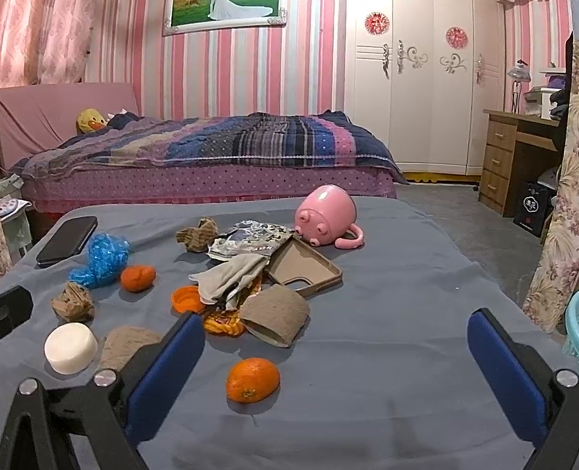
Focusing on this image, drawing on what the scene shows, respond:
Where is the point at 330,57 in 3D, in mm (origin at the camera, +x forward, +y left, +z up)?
(2855, -366, 1790)

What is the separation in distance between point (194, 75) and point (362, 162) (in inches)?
100.04

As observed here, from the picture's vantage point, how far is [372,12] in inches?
84.46

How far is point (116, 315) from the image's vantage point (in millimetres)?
313

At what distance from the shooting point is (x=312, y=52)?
2841 millimetres

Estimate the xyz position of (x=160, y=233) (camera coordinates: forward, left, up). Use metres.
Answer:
(0.472, 0.203, 0.001)

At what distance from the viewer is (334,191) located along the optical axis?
45.8 cm

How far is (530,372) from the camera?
0.206 feet

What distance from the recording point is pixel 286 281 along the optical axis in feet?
1.222

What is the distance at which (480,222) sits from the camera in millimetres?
1798

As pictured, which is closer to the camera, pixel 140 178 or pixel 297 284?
pixel 297 284

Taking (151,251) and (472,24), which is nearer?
(151,251)

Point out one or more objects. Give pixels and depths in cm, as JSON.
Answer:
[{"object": "tan phone case", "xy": [305, 274], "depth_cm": 38.6}, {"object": "pink pig mug", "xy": [329, 217], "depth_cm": 43.7}, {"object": "whole orange", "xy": [252, 379], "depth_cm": 22.1}]

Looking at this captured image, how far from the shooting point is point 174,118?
3147 mm

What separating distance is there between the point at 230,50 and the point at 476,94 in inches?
97.16

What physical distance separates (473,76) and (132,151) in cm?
278.4

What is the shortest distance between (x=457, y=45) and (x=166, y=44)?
2929 millimetres

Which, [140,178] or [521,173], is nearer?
[140,178]
